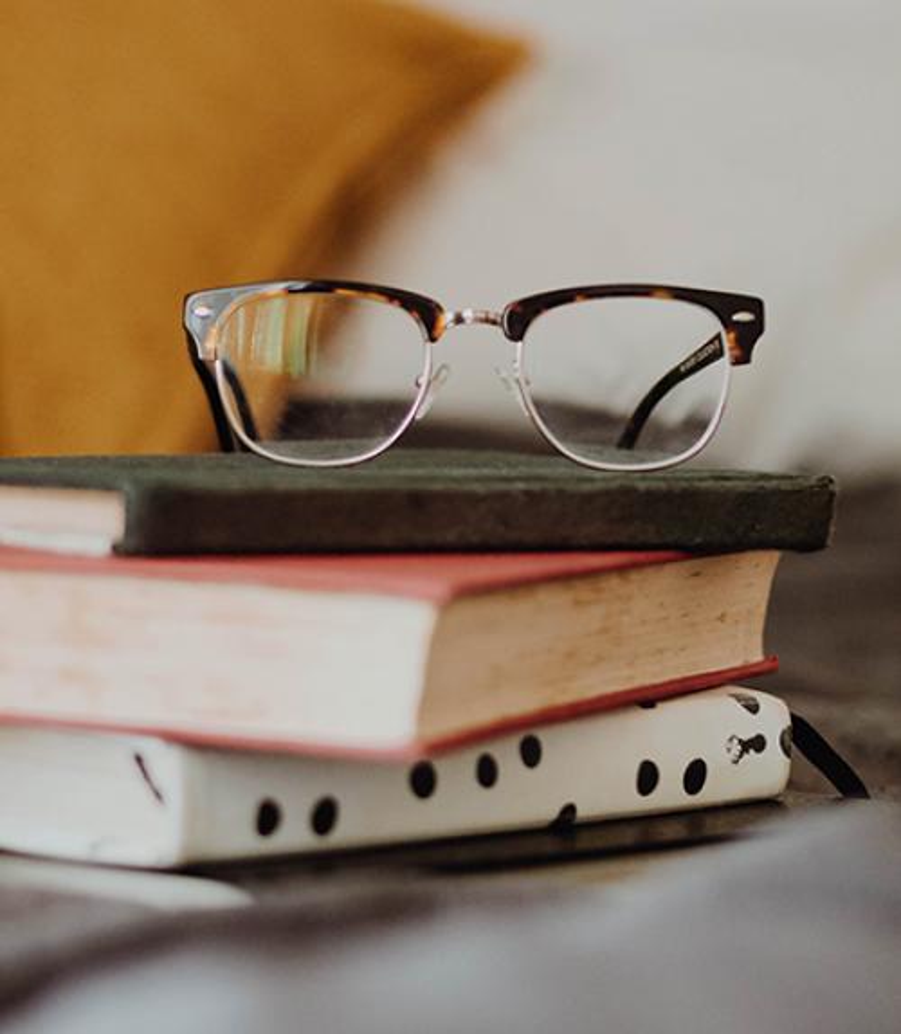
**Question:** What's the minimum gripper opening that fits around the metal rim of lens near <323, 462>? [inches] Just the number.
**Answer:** 1.9

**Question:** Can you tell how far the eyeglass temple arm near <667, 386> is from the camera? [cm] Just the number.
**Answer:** 64.6

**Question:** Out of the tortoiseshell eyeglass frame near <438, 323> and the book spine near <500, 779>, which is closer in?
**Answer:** book spine

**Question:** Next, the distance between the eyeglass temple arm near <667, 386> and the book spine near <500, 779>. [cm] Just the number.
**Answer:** 18.1

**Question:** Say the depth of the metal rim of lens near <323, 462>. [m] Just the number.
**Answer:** 0.565

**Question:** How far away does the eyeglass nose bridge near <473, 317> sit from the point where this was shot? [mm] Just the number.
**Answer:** 595

